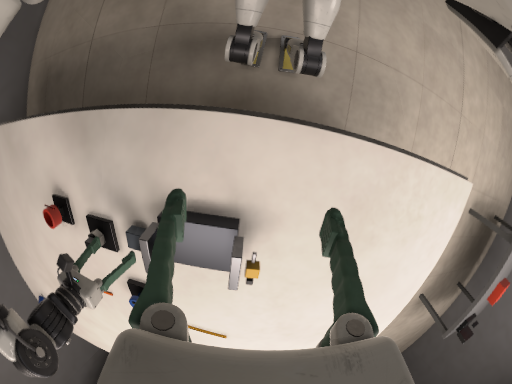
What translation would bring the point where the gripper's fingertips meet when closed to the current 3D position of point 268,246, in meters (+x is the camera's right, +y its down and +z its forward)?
(0.029, 0.106, 0.268)

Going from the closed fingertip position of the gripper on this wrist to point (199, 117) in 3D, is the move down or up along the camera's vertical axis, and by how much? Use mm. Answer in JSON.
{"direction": "up", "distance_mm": 158}

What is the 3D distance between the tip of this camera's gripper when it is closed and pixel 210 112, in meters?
0.245

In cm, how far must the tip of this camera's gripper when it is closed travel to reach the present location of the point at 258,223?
24.9

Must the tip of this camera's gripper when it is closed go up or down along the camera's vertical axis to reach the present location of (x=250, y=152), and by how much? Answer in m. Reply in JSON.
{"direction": "up", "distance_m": 0.094}

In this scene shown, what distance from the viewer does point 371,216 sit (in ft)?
1.378

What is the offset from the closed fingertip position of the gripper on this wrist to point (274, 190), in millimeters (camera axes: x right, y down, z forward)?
(37, -23, 217)

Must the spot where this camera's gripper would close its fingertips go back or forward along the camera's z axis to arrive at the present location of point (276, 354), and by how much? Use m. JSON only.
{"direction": "back", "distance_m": 0.132}

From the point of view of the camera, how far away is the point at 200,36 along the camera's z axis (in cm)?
83.8

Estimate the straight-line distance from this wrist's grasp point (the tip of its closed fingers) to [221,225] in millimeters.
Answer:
217

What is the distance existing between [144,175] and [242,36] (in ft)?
1.539

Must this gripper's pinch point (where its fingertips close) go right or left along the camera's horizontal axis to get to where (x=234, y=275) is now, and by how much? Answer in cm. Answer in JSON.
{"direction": "left", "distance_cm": 3.9}

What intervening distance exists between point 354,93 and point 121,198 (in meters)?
1.225

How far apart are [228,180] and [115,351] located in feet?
1.176

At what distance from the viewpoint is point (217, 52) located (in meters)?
0.882

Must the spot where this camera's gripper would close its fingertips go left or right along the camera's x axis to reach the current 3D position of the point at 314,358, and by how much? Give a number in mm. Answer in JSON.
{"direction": "right", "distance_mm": 17}

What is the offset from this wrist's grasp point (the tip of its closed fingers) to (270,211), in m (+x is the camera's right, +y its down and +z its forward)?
(0.030, 0.021, 0.234)

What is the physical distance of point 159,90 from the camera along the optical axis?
0.949 meters

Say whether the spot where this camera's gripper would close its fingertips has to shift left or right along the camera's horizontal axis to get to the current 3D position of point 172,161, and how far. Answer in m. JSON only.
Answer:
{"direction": "left", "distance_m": 0.167}

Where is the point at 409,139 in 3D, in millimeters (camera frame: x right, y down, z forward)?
(1078, -369, 1054)
